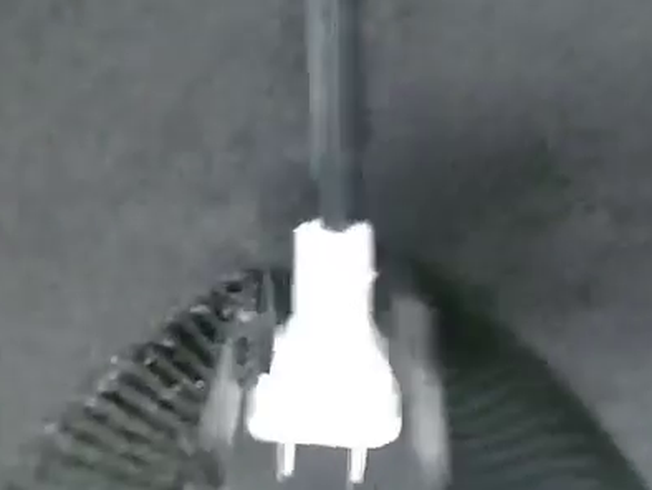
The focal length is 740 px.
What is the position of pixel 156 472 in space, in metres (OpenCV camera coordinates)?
(-0.020, 0.027, 0.090)

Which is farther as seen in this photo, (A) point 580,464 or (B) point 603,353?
(B) point 603,353

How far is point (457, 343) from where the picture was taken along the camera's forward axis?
10.8 cm

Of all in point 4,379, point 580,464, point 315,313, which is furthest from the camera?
point 4,379

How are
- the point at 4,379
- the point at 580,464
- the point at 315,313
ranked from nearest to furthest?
the point at 580,464, the point at 315,313, the point at 4,379

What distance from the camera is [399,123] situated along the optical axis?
0.343 ft

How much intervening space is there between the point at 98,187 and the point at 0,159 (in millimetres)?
15

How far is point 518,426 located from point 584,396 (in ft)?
0.151

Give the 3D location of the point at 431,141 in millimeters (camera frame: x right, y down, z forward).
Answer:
(15, -15, 106)

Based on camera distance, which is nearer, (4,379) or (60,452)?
(60,452)

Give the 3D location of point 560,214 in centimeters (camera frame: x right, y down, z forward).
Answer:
(3.5, -0.5, 11.1)

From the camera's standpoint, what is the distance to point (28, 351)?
14.2 cm

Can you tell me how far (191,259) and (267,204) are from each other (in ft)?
0.058

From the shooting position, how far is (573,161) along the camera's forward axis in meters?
0.105

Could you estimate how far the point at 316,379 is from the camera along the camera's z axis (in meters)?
0.119

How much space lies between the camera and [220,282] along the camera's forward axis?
0.408 feet

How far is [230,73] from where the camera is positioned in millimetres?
103

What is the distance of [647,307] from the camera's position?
11.9 centimetres

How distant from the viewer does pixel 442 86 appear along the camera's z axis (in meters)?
0.100

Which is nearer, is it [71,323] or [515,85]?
[515,85]

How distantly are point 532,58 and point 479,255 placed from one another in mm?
34

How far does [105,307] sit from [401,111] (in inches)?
2.52

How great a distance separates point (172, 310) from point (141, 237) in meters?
0.016
